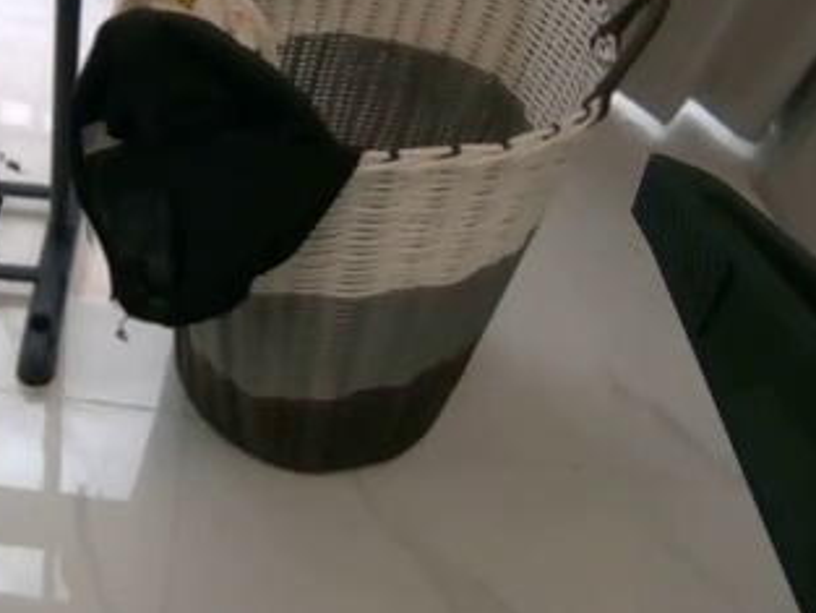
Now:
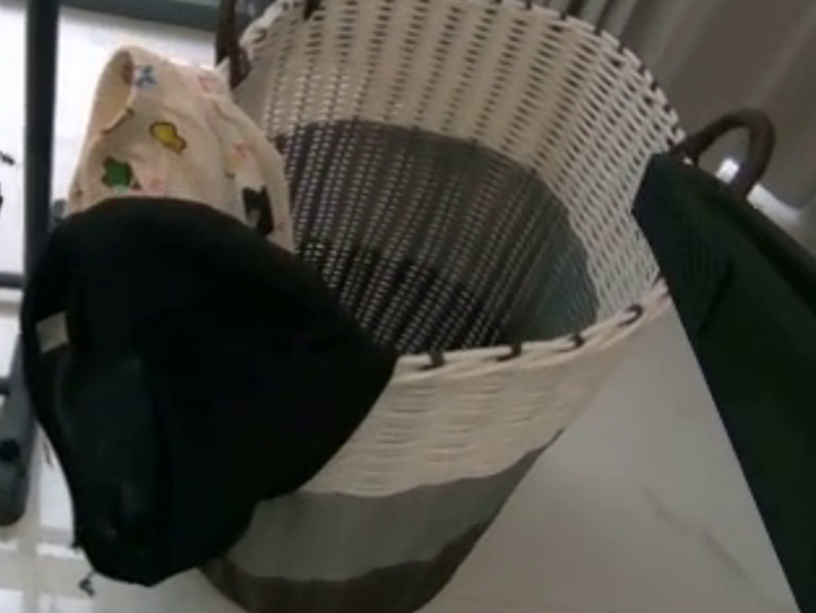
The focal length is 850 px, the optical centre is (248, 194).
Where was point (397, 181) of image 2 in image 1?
[377, 90]
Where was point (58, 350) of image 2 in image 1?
[97, 154]
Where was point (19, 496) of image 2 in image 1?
[50, 362]
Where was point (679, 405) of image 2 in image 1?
[635, 303]
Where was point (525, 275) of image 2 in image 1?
hidden
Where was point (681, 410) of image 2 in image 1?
[637, 307]
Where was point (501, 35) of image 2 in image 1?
out of view
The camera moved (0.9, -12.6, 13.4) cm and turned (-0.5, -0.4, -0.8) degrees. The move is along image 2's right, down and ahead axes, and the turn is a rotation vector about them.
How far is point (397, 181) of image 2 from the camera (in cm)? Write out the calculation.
Same point in image 1: (377, 90)
Lens distortion: small
Without the rotation = (377, 90) rotated by (0.5, 0.4, 0.8) degrees = (385, 84)
Shift in y = 84 − 181 = -97 px
Pixels from centre = 84 − 194 = -110 px
Depth = (focal length × move down − pixels from centre × move ahead) / shift = (850 × (-12.6) − (-110) × 13.4) / (-97) = (-10710 − (-1474)) / (-97) = -9236 / (-97) = 95.2 cm
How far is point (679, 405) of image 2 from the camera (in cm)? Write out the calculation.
Same point in image 1: (635, 303)
Lens distortion: small
Without the rotation = (635, 303) rotated by (0.5, 0.4, 0.8) degrees = (640, 301)
Shift in y = 301 − 405 = -104 px
Pixels from centre = 301 − 194 = 107 px
Depth = (focal length × move down − pixels from centre × move ahead) / shift = (850 × (-12.6) − 107 × 13.4) / (-104) = (-10710 − 1433.8) / (-104) = -12143.8 / (-104) = 116.8 cm
